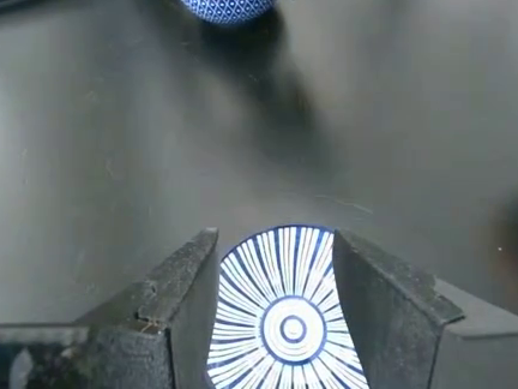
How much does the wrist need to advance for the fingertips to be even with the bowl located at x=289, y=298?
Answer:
About 5.2 inches
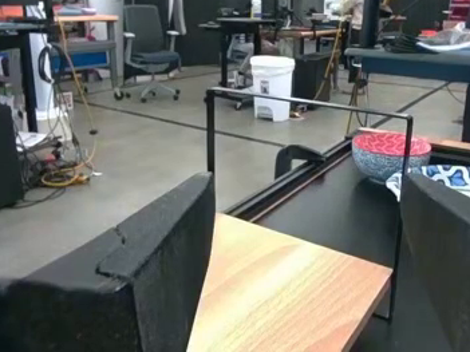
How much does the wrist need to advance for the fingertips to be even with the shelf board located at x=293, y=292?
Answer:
About 7.2 inches
